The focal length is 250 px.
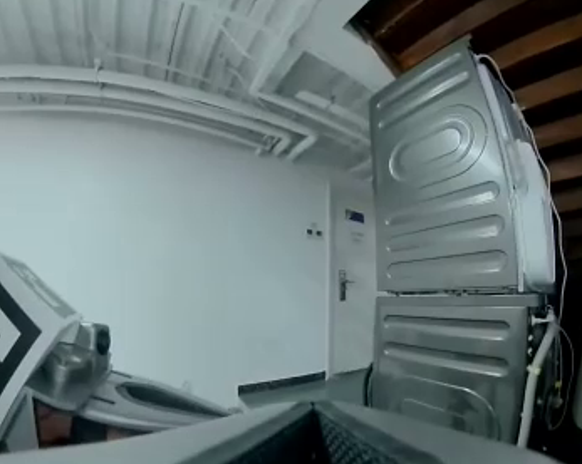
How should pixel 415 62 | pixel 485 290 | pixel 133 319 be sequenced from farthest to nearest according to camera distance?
1. pixel 133 319
2. pixel 415 62
3. pixel 485 290

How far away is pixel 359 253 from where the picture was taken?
9.063 feet

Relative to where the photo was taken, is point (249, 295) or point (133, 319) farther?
point (249, 295)

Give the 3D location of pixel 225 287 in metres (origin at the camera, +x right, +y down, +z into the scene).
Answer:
(-0.538, 0.441, 2.010)

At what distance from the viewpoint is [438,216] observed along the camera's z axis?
0.683m

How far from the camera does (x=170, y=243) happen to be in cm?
188.3

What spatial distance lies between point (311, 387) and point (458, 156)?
220.5cm

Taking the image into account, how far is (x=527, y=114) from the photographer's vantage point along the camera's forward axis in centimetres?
112.6

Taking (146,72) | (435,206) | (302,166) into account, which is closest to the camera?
(435,206)

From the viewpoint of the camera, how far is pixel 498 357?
0.449 m

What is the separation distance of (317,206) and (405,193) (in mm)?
1807

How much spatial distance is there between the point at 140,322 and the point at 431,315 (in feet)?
6.149

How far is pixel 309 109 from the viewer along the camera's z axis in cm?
194.0

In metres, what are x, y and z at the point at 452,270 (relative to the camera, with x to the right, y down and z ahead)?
(0.446, 0.096, 0.618)

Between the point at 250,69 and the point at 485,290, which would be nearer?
the point at 485,290

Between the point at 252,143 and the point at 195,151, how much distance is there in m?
0.501

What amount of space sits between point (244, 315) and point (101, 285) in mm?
1120

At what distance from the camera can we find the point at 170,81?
194.1cm

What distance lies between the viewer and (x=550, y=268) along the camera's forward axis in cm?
46.0

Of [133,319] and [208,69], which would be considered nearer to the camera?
[133,319]

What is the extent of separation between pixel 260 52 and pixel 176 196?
4.066ft

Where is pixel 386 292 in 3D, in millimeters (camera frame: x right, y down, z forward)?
(329, 203, 815)

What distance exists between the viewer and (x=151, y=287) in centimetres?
175.0
